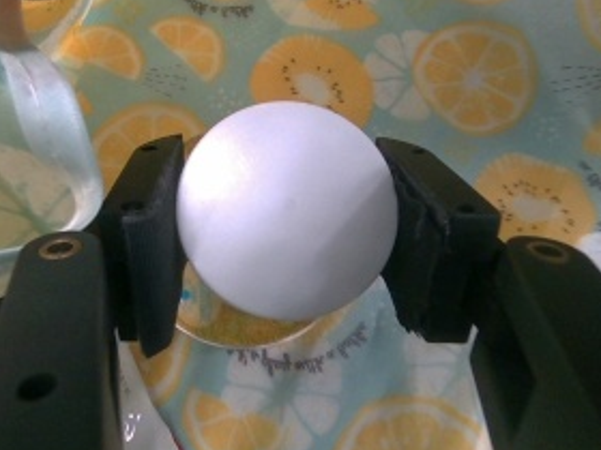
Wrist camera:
the ball @ (282, 213) observed depth = 3.7 inches
foreground pick, the citrus-print bag @ (481, 58) vs the point at (224, 423) = the point at (224, 423)
the point at (380, 371) range from camera = 6.4 inches
